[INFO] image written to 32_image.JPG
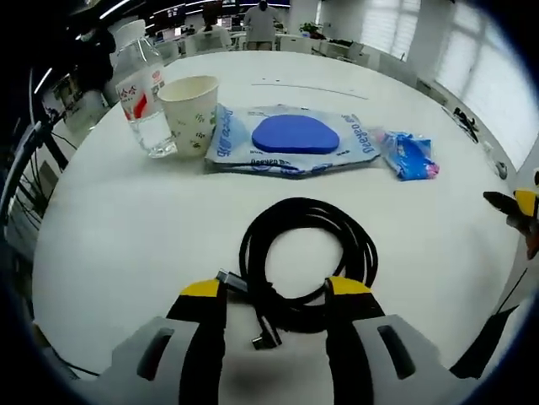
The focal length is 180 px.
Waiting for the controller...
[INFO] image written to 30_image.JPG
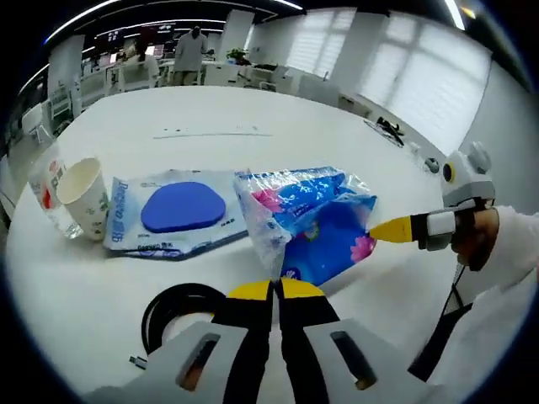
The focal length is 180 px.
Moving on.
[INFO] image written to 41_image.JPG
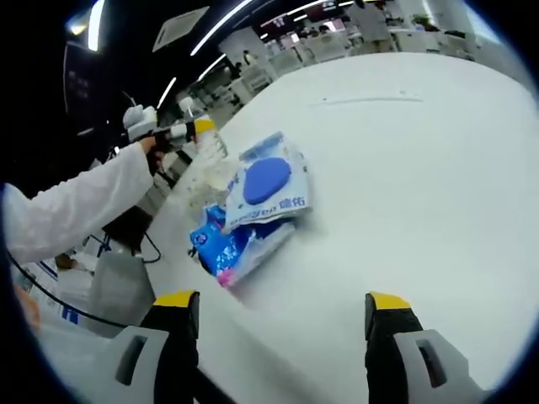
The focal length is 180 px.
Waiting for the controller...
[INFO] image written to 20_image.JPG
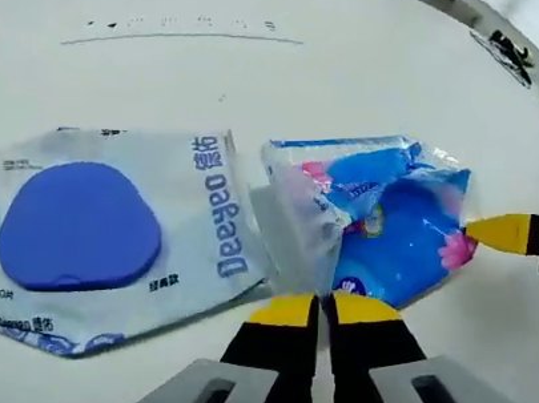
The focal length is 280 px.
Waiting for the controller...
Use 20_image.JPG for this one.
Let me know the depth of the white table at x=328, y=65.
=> 0.29 m.
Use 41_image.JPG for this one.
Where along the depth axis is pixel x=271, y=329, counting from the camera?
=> 0.15 m.
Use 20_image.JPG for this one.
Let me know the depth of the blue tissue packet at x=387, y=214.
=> 0.14 m.
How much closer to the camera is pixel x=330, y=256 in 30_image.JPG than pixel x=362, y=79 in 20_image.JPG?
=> 0.14 m.
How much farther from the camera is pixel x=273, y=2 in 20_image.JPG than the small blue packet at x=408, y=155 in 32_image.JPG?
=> 0.13 m.
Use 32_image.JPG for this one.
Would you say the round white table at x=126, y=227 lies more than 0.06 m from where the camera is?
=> Yep.
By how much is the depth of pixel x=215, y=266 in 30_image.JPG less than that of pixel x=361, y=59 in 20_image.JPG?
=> 0.14 m.
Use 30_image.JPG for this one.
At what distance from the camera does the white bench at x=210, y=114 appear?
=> 0.46 m.
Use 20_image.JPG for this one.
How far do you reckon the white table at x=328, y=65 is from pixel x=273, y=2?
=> 0.18 m.
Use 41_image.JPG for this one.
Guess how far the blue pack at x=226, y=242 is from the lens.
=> 0.22 m.
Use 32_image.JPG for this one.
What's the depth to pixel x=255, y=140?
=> 0.20 m.
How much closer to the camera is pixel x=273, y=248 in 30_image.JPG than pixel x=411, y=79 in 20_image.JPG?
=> 0.21 m.
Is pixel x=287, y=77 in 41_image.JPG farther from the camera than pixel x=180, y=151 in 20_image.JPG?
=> Yep.
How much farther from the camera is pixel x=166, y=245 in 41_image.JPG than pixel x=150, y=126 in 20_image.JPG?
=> 0.19 m.
